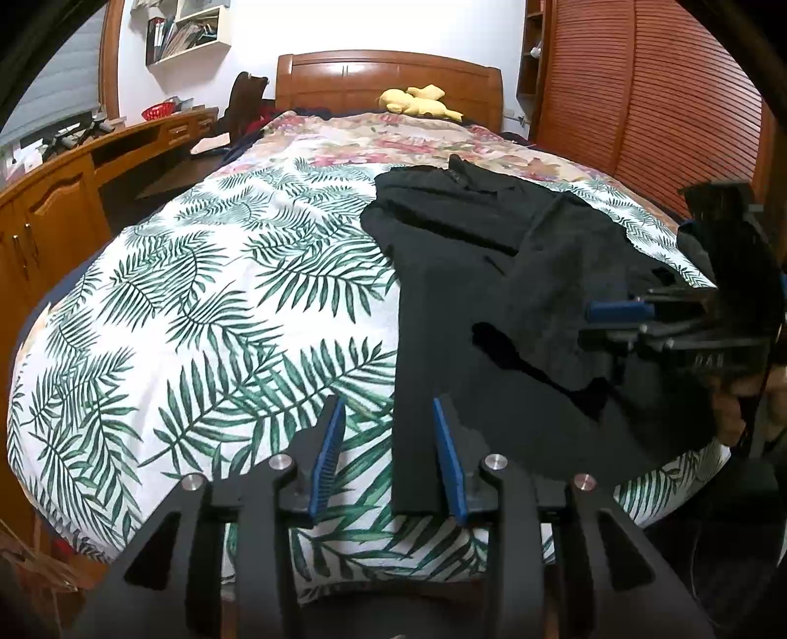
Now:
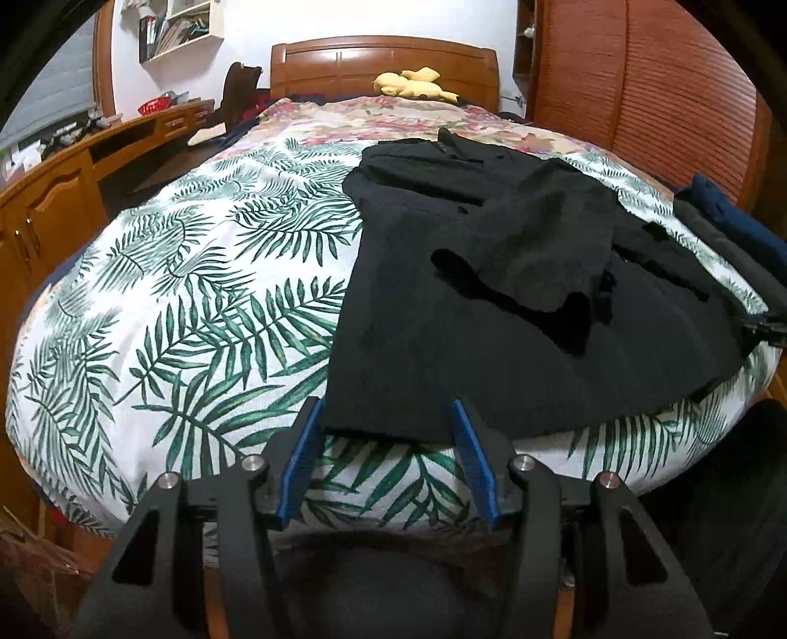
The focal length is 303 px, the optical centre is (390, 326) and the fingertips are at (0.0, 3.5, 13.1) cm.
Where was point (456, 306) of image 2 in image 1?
[489, 375]
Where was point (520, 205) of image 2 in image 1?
[542, 256]
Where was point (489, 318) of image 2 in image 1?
[520, 387]
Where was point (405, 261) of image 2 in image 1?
[441, 324]
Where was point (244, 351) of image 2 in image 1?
[288, 424]
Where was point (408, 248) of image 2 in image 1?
[443, 309]
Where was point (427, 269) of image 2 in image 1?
[462, 333]
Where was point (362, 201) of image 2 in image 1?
[390, 249]
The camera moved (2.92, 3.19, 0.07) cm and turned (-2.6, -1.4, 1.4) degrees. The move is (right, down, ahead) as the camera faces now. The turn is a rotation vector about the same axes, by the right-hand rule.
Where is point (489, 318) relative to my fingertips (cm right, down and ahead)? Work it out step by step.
Match in image 1: (520, 387)
Lens distortion: too large to triangulate
Depth ≈ 15.3 cm
Right of the camera ≈ 5.2 cm
Down from the camera ≈ -0.4 cm
Offset = (right, down, depth) − fingertips = (5.2, -0.4, 15.3) − (0.0, 3.5, 13.1) = (5.2, -3.9, 2.2) cm
If I closed now, would that point be between the fingertips? no
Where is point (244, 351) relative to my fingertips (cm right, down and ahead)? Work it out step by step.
Match in image 1: (288, 424)
Lens distortion: too large to triangulate
Depth ≈ 14.6 cm
Right of the camera ≈ -7.7 cm
Down from the camera ≈ 1.3 cm
Offset = (right, down, depth) − fingertips = (-7.7, 1.3, 14.6) − (0.0, 3.5, 13.1) = (-7.7, -2.2, 1.5) cm
If I closed now, would that point be between the fingertips? no
